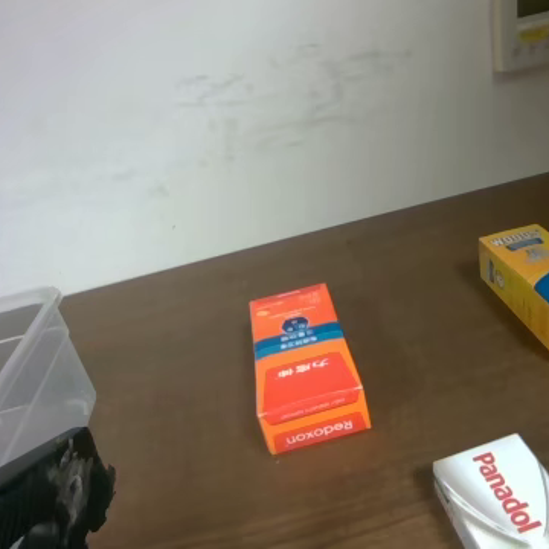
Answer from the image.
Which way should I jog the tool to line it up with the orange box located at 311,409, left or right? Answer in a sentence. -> To reach the orange box located at 311,409, the hand has to go left.
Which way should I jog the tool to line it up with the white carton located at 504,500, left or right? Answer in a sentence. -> To reach the white carton located at 504,500, the hand has to go right.
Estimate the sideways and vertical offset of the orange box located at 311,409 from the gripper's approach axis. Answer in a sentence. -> The in-plane displacement from the gripper axis to the orange box located at 311,409 amounts to 0.016 m left and 0.139 m down.
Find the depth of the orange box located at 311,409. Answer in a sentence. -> The picture puts the orange box located at 311,409 at a depth of 0.315 m.
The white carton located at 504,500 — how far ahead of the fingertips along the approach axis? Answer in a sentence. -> Along where the gripper points, the separation between its tips and the white carton located at 504,500 is 0.103 m.
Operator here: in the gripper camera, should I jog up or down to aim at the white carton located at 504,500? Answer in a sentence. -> In the wrist camera frame, the gripper points at the white carton located at 504,500 by going down.
